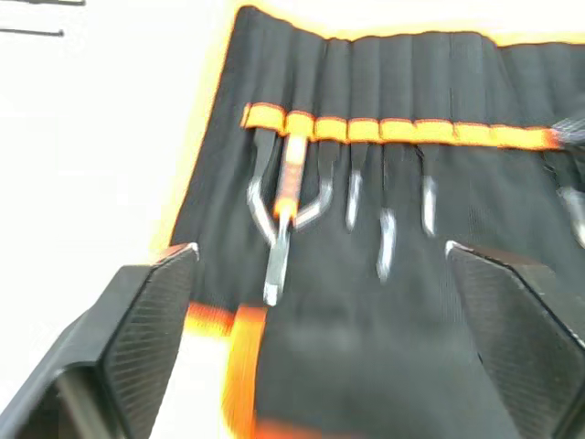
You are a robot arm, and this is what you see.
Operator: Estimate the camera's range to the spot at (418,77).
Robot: about 18.0 centimeters
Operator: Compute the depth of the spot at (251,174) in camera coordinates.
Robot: about 16.2 centimeters
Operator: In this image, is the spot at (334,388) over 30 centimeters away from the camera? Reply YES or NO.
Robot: NO
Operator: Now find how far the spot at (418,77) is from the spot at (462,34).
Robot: about 3.7 centimeters
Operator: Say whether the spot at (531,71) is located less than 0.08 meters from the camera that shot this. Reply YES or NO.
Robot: NO
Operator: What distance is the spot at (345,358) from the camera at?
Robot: about 12.6 centimeters
